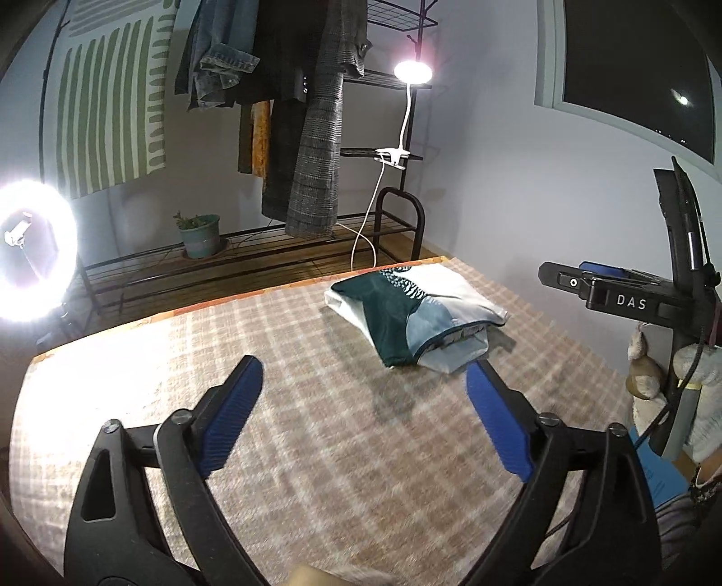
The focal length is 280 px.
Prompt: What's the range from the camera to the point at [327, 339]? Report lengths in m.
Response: 0.425 m

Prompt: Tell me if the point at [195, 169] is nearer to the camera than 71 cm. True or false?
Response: False

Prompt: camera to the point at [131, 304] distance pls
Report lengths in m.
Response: 0.842 m

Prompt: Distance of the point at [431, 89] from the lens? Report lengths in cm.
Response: 120.3 cm

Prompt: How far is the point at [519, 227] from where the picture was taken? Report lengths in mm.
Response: 1018 mm

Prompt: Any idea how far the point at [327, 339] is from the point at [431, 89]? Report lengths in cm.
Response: 145.8 cm

